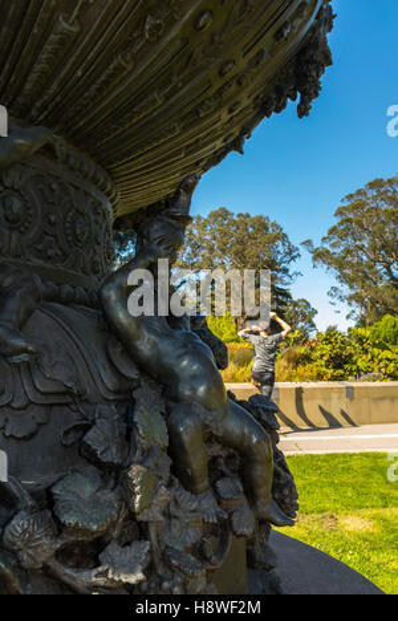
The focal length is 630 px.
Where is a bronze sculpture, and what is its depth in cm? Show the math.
Location: (190, 378)
Opposite edges: (139, 238), (259, 519)
Size in the image = √((259 - 139)² + (519 - 238)²) = 306 px
True size ≈ 86.0 cm
Depth = focal length · true size / size in the image = 630 · 86.0 / 306 = 177.1 cm
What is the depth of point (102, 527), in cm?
148.5
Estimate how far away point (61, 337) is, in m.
1.755
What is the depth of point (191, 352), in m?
1.760
